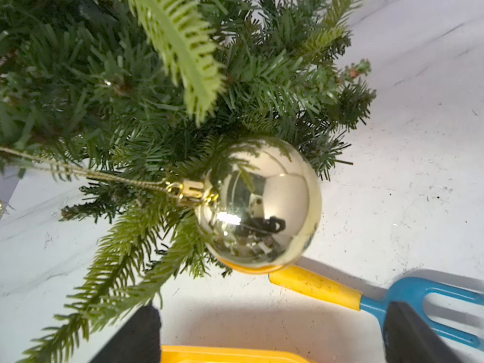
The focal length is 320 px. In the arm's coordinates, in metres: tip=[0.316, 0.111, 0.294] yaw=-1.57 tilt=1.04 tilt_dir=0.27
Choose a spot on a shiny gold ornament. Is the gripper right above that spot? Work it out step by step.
Shiny gold ornament: pixel (260, 203)
Where the gripper would land: (384, 332)
Offset right in the image ≈ -0.013 m
Offset up in the image ≈ 0.041 m
Image right, in the arm's axes = (cos(yaw), sin(yaw)) = (cos(-1.57), sin(-1.57)) = (0.001, -1.000)
Image up, in the arm's axes = (-sin(yaw), cos(yaw)) = (1.000, 0.001)
Move = offset right × image right + offset up × image up = -0.013 × (0.001, -1.000) + 0.041 × (1.000, 0.001) = (0.041, 0.013) m
New position = tip + move = (0.316, 0.111) + (0.041, 0.013) = (0.357, 0.124) m
Distance to move = √(0.041² + 0.013²) = 0.043 m
Lined up (within 0.02 m)? 0.043 ≥ 0.02, so no
